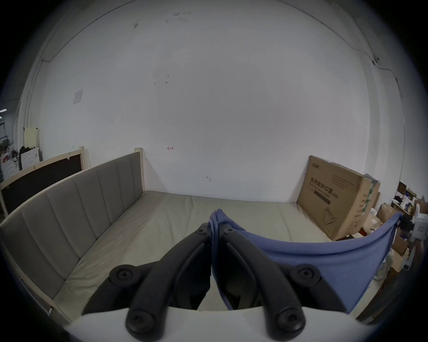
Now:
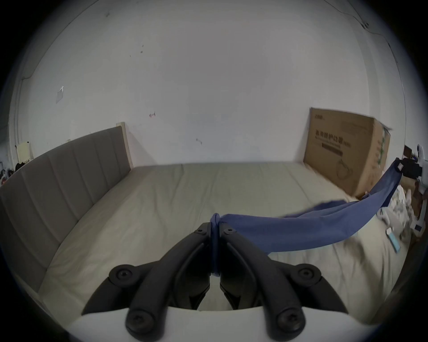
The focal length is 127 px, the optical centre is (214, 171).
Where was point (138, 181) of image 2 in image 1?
[153, 208]
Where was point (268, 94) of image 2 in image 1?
[274, 143]
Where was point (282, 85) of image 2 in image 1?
[287, 136]
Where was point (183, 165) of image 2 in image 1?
[192, 197]
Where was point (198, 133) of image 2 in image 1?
[209, 171]
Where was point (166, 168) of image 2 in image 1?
[177, 198]
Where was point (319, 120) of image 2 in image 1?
[315, 169]
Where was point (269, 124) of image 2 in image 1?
[270, 169]
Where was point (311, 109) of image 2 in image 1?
[310, 156]
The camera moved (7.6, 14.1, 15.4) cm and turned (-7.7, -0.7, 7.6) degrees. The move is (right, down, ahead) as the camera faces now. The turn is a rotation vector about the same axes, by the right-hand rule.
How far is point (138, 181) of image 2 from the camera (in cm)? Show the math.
Match in image 1: (153, 208)
Lens distortion: too large to triangulate
Estimated depth ≈ 70.1 cm
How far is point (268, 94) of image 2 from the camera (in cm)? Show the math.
Match in image 1: (274, 143)
Lens distortion: too large to triangulate
Estimated depth ≈ 76.3 cm
